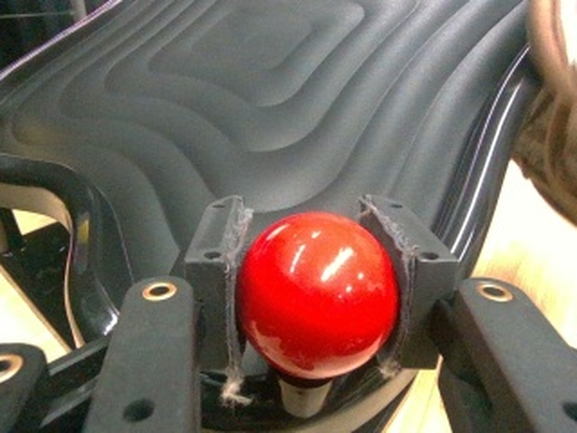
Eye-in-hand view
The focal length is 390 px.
<question>Compute the norm of the vector from pixel x=40, y=22 to pixel x=258, y=331. I need it in millimetres.</question>
<answer>2146 millimetres</answer>
<question>How far away from the viewer does pixel x=431, y=390 sit? I need it in millimetres.</question>
<answer>219 millimetres</answer>
<question>I'd like the distance from the camera to pixel x=40, y=22. I need it in millimetres.</question>
<answer>1686 millimetres</answer>
<question>So is pixel x=547, y=367 further from the camera than 20 millimetres, would you say? Answer yes or no.</question>
<answer>yes</answer>
<question>From the camera's point of view, is pixel x=220, y=313 more than 120 millimetres away? Answer yes or no.</question>
<answer>no</answer>
<question>Roughly how far is pixel x=431, y=390 from pixel x=220, y=313 in the actual scene? I need it in millimetres.</question>
<answer>186 millimetres</answer>
<question>i need the depth for pixel x=258, y=331
I need it in millimetres.</question>
<answer>79 millimetres</answer>
<question>Guess how far pixel x=428, y=298 is from the lens. I need it in millimetres.</question>
<answer>79 millimetres</answer>
